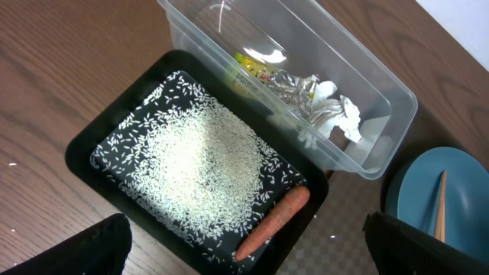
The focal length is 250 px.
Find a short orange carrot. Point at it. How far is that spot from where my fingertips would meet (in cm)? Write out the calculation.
Where the fingertips would meet: at (243, 225), depth ~ 9.5 cm
Short orange carrot: at (273, 224), depth ~ 31.5 cm
Ahead = object depth - fingertip depth = 31.5 - 9.5 = 22.0 cm
Right of the fingertips ~ 3.6 cm
Down from the fingertips ~ 7.6 cm
Straight-line distance = sqrt(ahead**2 + right**2 + down**2) = sqrt(22.0**2 + 3.6**2 + 7.6**2) = 23.6 cm
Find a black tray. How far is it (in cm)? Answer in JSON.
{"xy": [84, 145], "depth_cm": 28.0}
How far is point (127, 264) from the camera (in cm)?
28.7
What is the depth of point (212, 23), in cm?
36.1
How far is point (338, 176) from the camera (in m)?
0.37
